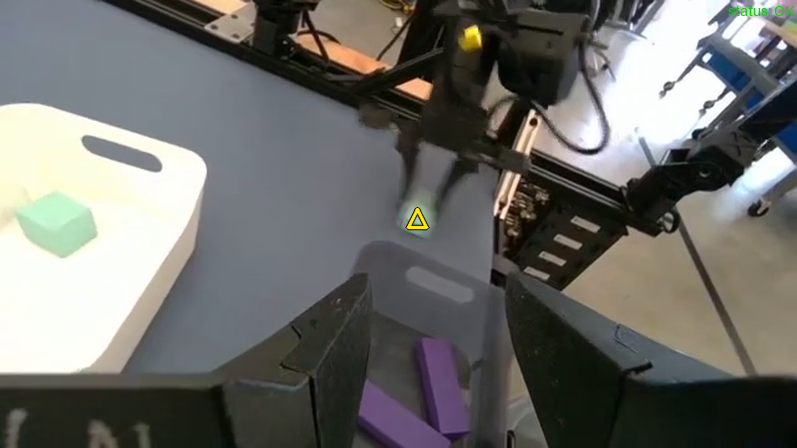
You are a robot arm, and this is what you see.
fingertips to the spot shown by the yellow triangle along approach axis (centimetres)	30.9
